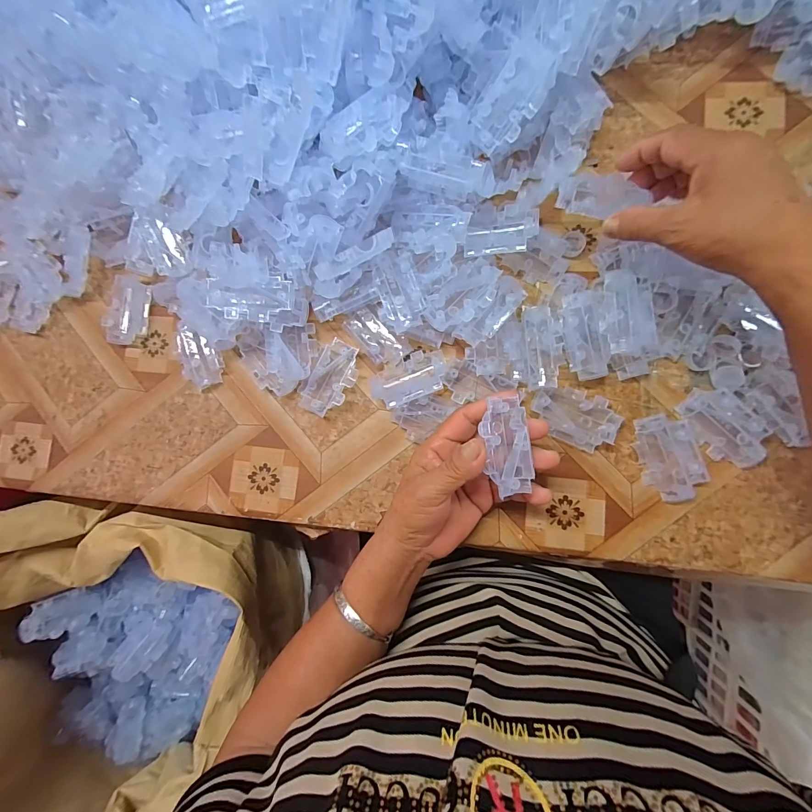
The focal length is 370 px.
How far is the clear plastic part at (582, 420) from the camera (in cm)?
30.6
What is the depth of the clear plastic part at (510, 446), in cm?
25.6
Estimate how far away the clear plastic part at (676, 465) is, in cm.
29.5
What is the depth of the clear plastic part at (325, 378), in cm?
33.2
